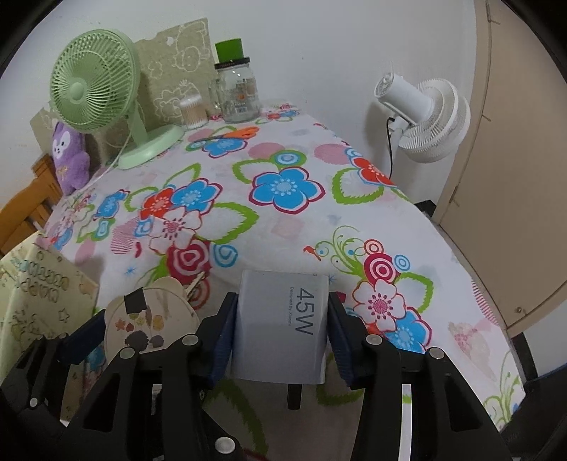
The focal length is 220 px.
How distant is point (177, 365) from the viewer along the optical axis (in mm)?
60

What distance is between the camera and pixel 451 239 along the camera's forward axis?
995 millimetres

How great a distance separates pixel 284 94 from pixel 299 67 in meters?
0.094

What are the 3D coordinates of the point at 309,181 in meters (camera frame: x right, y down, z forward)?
(0.032, -0.069, 0.240)

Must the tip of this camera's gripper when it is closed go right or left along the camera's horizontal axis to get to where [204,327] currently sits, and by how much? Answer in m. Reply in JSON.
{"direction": "left", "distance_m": 0.034}

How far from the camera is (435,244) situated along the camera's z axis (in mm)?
168

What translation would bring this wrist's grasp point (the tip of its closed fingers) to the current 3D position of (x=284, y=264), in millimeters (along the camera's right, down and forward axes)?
(1, -20, 44)

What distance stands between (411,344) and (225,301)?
125 mm

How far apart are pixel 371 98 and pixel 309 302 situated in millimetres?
725

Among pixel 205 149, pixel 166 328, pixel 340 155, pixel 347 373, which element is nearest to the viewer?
pixel 347 373

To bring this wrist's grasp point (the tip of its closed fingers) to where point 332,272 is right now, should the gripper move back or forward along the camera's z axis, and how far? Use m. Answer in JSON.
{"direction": "forward", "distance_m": 0.035}

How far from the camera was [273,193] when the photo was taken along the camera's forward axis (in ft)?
0.759

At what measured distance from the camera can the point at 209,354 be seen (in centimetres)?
6.9

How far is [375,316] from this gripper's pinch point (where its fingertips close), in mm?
67

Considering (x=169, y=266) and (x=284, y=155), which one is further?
(x=284, y=155)

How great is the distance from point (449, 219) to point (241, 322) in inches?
51.97

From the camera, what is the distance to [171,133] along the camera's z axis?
386 mm

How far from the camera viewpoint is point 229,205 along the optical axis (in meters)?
0.226

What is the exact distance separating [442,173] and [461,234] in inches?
13.94

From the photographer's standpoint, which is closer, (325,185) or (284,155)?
(325,185)

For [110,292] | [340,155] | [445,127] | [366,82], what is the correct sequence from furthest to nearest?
[366,82] > [445,127] > [340,155] > [110,292]

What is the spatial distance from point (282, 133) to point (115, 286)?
330 millimetres

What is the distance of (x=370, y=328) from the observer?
0.431ft

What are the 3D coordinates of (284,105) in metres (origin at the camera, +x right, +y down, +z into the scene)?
(0.006, -0.337, 0.457)

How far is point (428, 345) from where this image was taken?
4.54 inches

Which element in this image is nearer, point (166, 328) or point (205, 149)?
point (166, 328)

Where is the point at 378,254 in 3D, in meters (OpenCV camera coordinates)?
(0.080, 0.010, 0.169)
